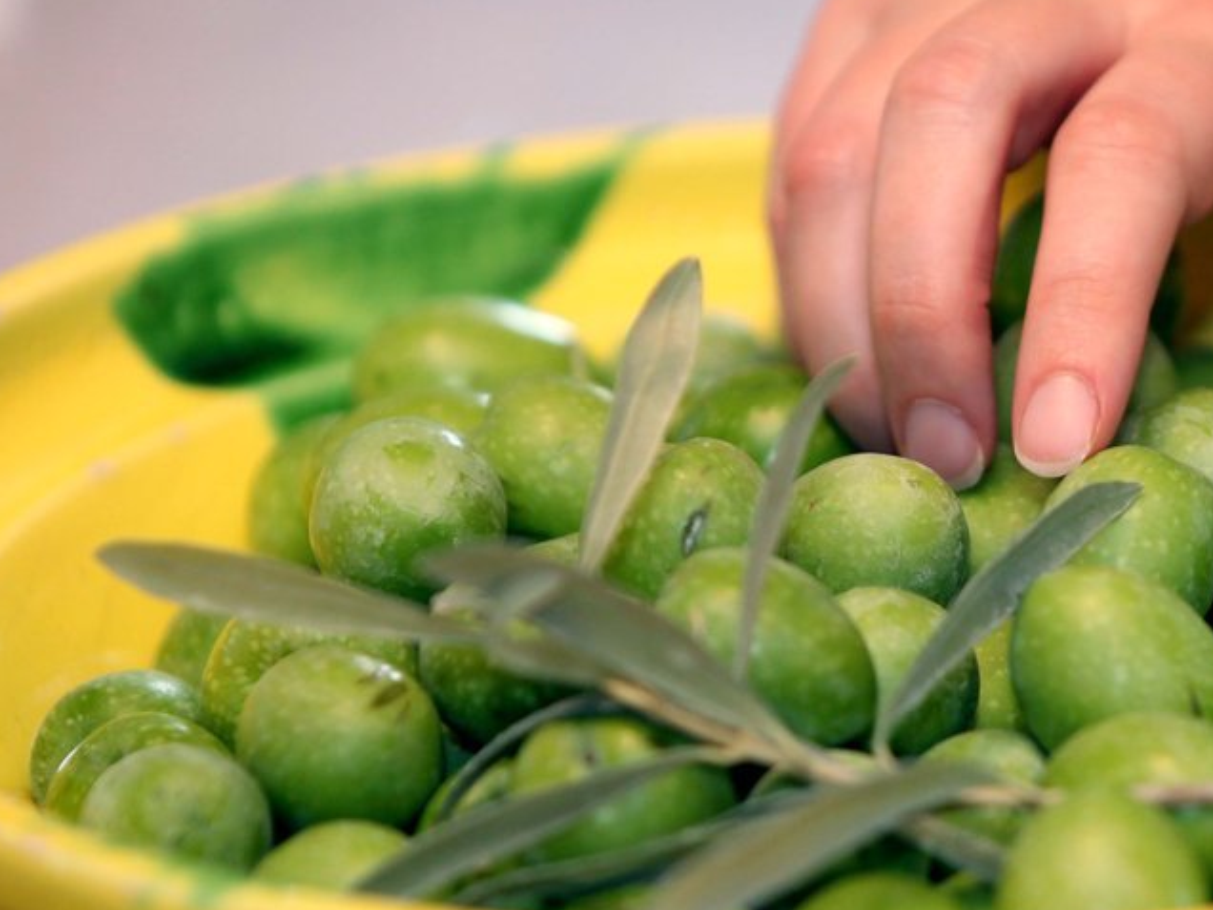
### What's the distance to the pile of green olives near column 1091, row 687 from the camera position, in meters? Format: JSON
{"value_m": 0.459}

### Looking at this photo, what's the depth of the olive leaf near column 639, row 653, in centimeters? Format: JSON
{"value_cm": 44.0}

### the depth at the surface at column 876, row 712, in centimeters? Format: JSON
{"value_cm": 46.5}

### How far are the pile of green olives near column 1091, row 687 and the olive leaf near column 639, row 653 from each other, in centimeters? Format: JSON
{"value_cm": 6.2}

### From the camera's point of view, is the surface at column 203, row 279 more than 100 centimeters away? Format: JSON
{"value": false}

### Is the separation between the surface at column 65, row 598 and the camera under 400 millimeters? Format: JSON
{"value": false}

